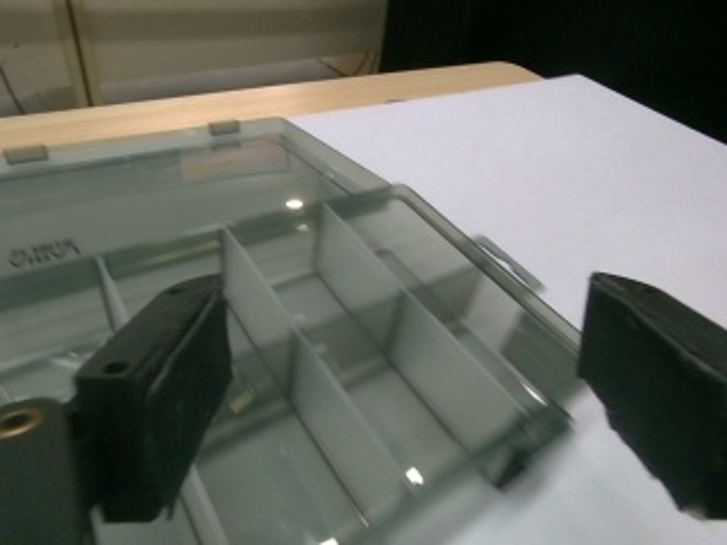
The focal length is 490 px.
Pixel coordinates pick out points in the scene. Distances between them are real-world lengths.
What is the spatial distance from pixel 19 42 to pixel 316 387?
1.337 meters

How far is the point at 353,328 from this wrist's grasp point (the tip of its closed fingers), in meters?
0.072

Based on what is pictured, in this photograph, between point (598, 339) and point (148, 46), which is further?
point (148, 46)

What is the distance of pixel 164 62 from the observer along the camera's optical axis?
52.77 inches

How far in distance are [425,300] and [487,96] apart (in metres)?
0.336

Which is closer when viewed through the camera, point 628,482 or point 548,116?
point 628,482

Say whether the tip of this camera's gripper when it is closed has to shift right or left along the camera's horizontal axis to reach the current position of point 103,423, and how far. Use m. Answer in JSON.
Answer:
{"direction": "left", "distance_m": 0.042}

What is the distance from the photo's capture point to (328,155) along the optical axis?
0.306 meters

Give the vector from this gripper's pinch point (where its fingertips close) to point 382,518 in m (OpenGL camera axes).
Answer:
(-0.003, -0.062, -0.025)

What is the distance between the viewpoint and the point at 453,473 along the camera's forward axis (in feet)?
0.482

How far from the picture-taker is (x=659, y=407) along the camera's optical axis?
0.077 m

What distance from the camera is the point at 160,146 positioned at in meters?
0.303

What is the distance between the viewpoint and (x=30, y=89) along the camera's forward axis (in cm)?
117.2

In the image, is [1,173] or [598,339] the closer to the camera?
[598,339]

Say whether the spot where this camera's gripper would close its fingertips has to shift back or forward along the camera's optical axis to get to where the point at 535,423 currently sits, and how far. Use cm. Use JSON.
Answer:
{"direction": "forward", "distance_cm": 5.0}

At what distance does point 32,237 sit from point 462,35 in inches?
43.30

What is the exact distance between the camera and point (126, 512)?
66 mm

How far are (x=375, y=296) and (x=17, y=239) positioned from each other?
0.168m

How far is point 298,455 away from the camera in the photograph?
177 millimetres

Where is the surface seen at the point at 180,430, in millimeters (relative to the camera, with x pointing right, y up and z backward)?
(-27, -24, -73)

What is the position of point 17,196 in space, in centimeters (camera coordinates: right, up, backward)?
(-17.7, 3.9, -24.8)

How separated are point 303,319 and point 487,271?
85 millimetres

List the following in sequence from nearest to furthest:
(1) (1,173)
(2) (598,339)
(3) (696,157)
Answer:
1. (2) (598,339)
2. (1) (1,173)
3. (3) (696,157)

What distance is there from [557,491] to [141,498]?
16.6 cm

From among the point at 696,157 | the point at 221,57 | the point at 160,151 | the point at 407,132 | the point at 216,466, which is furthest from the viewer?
the point at 221,57

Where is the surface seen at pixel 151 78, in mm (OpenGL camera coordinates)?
(-585, 536, -1346)

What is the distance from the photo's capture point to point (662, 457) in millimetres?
77
